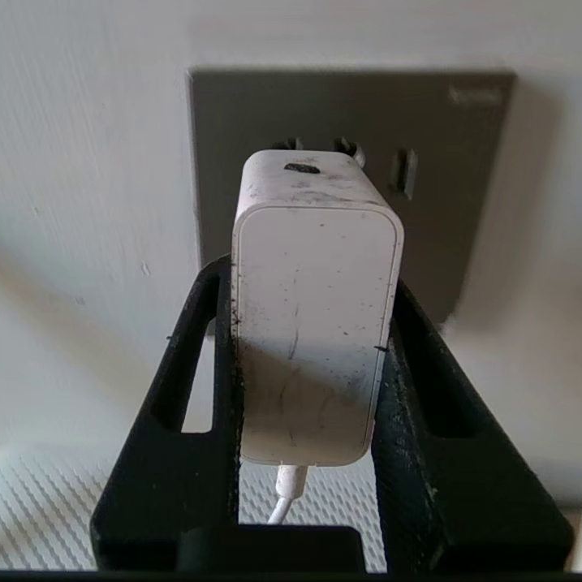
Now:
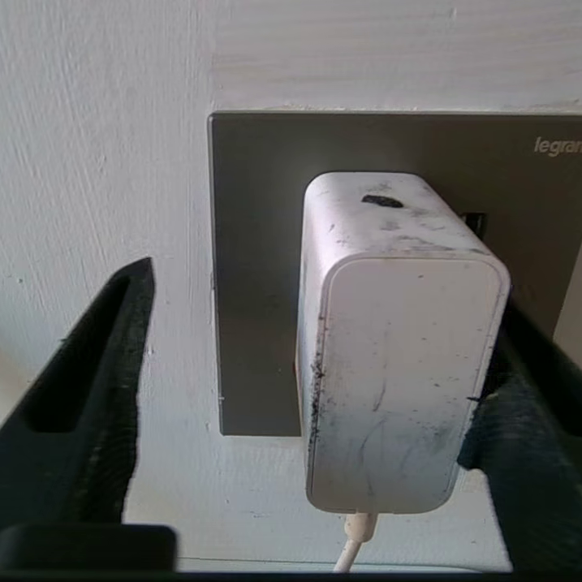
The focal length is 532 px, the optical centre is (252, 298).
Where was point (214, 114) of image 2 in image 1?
[192, 71]
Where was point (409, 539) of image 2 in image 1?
hidden
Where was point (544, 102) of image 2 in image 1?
[461, 58]
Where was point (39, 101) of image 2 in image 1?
[48, 59]
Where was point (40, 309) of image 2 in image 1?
[53, 234]
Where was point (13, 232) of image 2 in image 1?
[29, 169]
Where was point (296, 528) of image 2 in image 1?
hidden
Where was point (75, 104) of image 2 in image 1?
[78, 61]
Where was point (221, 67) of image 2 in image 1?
[197, 30]
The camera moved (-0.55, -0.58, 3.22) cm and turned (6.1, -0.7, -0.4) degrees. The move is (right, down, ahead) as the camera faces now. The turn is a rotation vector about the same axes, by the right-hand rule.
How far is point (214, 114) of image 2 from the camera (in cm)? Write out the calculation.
Same point in image 1: (192, 71)
Lens distortion: small
Corrected for the turn = (192, 71) rotated by (-6.1, 0.7, 0.4) degrees = (202, 135)
Disparity in y = 135 - 114 = 21 px
Pixels from centre = 135 - 298 = -163 px
Depth = (focal length × move down - pixels from centre × move ahead) / disparity = (532 × (-0.58) - (-163) × 3.22) / 21 = (-308.56 - (-524.86)) / 21 = 216.3 / 21 = 10.3 cm
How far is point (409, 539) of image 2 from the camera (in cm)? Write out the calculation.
Same point in image 1: hidden, so can't triangulate
Depth ≈ 18.2 cm
